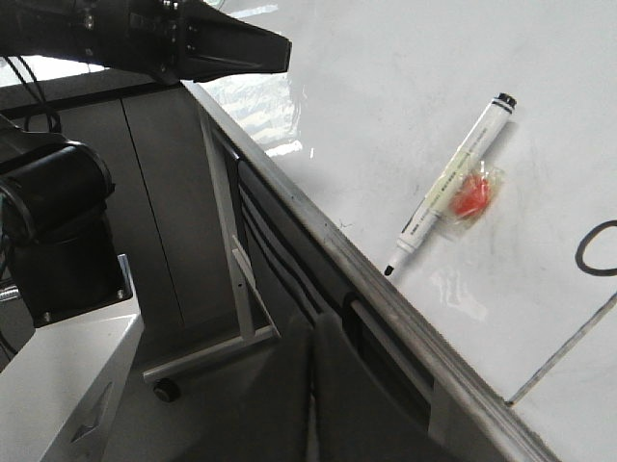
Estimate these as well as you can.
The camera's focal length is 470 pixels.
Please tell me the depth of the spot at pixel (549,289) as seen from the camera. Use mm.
Along the camera's viewing axis, the spot at pixel (549,289) is 262mm out.

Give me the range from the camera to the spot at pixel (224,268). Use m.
The depth of the spot at pixel (224,268) is 1.26m.

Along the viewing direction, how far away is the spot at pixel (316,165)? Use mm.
The distance between the lens and the spot at pixel (316,165) is 459mm.

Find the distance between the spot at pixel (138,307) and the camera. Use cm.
From the viewpoint of this photo, the spot at pixel (138,307) is 49cm away.

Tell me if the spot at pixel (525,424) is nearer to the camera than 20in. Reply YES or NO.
YES

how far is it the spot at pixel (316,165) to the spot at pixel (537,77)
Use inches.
The Euclidean distance from the spot at pixel (316,165) to the spot at pixel (537,77) measures 8in.

